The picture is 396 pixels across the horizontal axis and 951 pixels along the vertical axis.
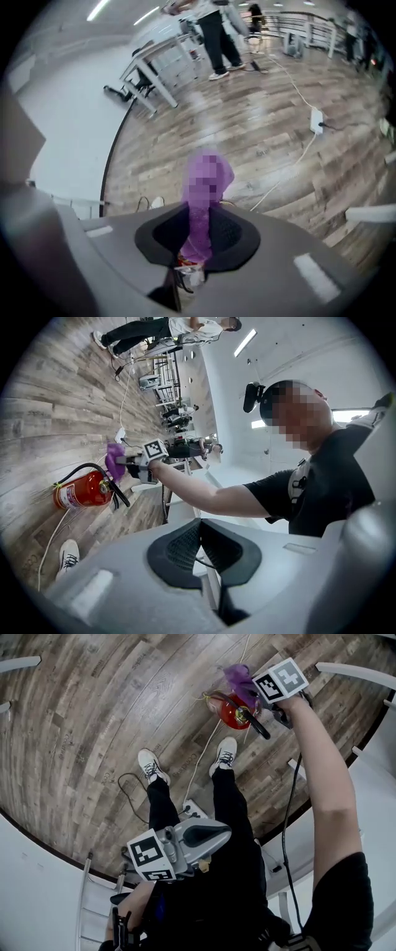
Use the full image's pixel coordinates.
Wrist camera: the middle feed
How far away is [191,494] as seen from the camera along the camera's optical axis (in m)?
0.29

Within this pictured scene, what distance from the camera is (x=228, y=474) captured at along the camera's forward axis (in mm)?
2910

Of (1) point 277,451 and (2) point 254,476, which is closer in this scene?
(1) point 277,451

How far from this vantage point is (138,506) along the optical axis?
1.03 metres

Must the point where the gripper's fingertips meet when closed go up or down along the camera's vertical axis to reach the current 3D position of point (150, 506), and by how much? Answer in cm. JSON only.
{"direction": "down", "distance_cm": 48.5}

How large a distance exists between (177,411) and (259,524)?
4.28 metres

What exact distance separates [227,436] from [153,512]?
3.60 metres

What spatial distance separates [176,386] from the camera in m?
2.92

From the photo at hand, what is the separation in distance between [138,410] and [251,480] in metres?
3.05

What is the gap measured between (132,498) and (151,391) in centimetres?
350.7

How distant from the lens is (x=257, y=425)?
2.27 meters

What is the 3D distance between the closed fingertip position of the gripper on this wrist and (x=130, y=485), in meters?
1.20

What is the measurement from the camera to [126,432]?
3.329 ft

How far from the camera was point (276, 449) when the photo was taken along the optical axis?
2.09 meters

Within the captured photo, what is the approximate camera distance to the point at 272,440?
7.026 feet

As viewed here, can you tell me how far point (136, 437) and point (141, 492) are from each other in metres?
0.89

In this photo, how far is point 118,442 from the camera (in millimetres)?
818

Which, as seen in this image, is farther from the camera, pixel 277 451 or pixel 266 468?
pixel 266 468

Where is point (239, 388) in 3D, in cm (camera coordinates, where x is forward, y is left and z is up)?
(296.0, -167.7, 349.3)

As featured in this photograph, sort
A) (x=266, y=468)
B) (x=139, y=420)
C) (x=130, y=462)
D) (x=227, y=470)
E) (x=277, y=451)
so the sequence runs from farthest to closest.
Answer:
(x=227, y=470), (x=266, y=468), (x=277, y=451), (x=139, y=420), (x=130, y=462)

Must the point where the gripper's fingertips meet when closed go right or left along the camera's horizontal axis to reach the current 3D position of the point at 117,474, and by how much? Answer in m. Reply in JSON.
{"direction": "left", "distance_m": 0.302}

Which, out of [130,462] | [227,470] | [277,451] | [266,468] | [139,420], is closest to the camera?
[130,462]

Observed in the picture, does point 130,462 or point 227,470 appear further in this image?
point 227,470

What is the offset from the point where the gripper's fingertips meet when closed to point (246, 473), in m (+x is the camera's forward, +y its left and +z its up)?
(2.692, -1.486, 0.009)

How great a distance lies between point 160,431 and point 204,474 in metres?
2.25

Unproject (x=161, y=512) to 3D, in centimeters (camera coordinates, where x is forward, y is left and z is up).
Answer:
(170.2, 75.0, -80.3)

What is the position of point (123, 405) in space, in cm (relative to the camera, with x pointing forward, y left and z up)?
(90.0, 104.7, 90.3)
